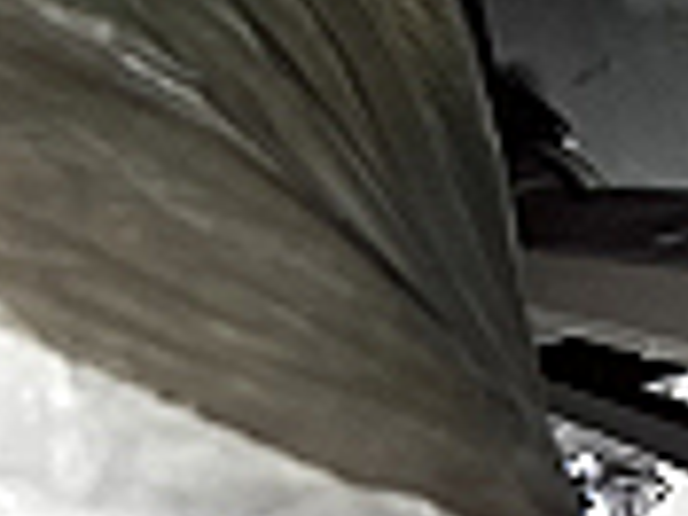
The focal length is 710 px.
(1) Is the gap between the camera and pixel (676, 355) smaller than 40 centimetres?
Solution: Yes
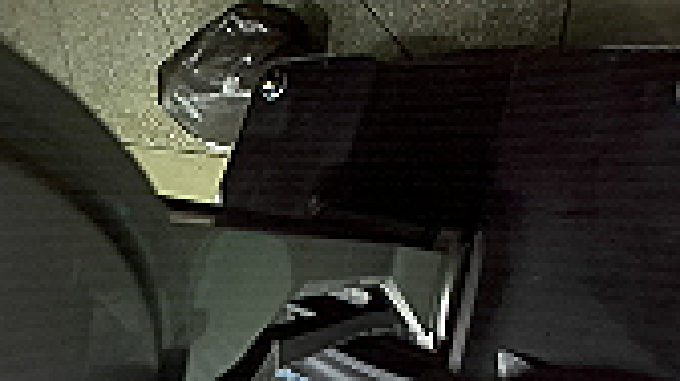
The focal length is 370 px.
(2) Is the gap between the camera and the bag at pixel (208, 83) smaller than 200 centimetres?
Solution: Yes
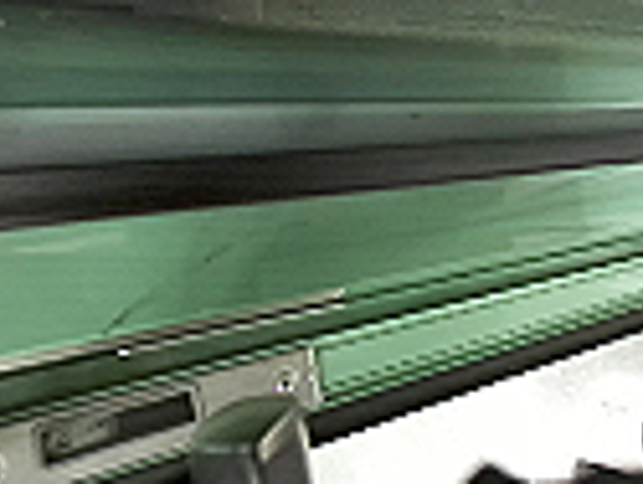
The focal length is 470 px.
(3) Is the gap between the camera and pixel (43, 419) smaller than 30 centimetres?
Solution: Yes
